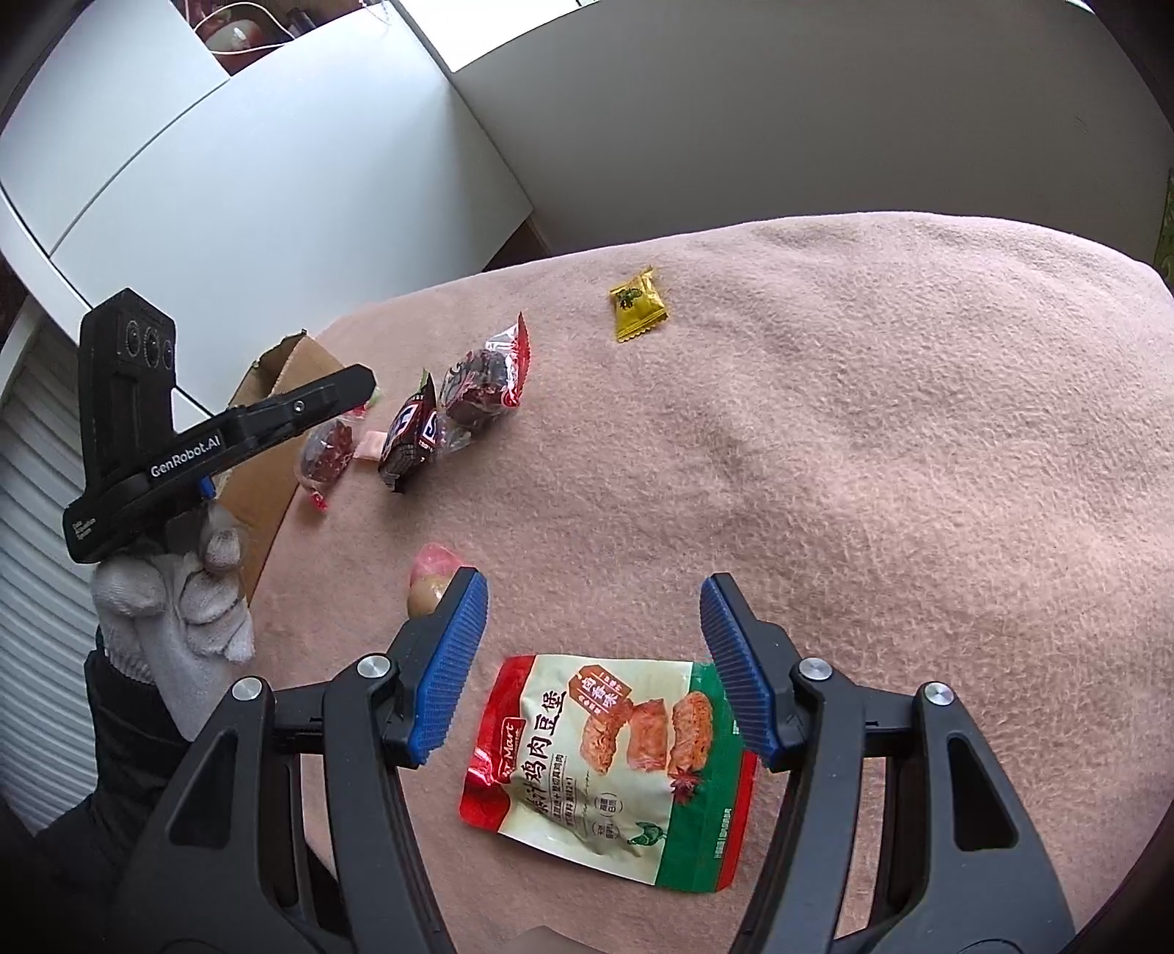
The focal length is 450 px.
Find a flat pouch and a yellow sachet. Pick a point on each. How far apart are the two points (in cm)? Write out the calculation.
Flat pouch: pixel (608, 756), depth: about 11.4 cm
Yellow sachet: pixel (635, 303), depth: about 21.9 cm
Offset across the image: about 16.9 cm
Depth offset = 21.9 - 11.4 = 10.5 cm
Straight-line distance = sqrt(offset across the image^2 + depth offset^2) = sqrt(16.9^2 + 10.5^2) = 19.9 cm
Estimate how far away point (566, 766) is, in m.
0.115
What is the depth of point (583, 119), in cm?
53.8
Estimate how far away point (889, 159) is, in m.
0.387
